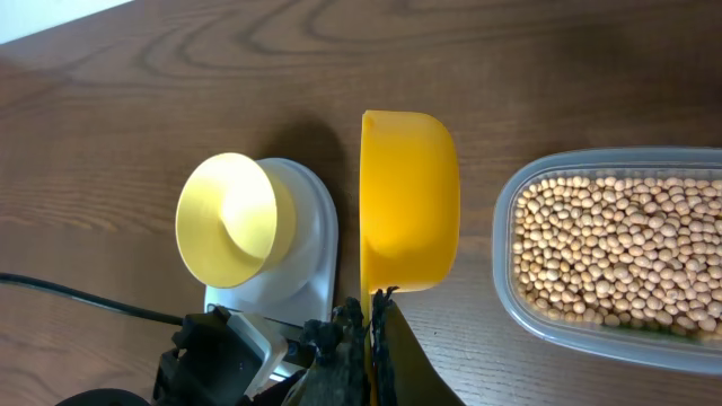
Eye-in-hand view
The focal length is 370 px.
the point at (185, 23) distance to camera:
19.4 in
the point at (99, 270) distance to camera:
20.5 in
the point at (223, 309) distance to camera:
10.3 in
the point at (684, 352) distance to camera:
7.8 in
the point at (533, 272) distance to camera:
9.5 in
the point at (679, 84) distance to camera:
10.3 in
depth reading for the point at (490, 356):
11.7 in
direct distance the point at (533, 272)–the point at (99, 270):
22.2 in
